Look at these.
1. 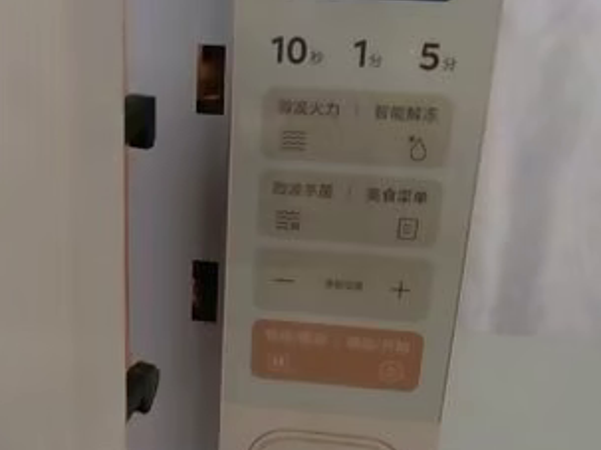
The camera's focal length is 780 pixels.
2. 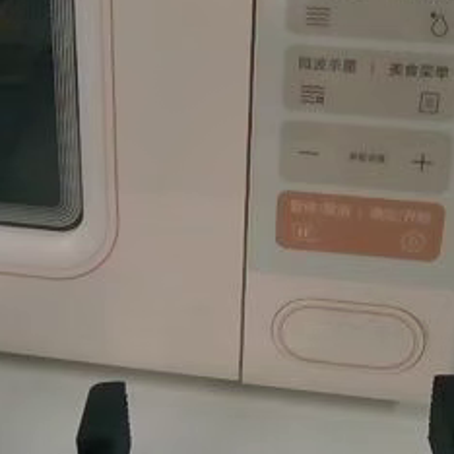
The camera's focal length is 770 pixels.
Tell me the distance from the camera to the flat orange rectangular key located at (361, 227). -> 27.3 cm
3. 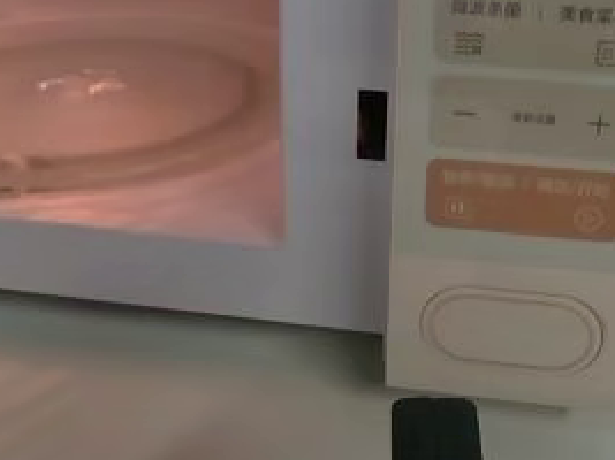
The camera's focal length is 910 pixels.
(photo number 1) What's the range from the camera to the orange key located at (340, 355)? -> 27.1 cm
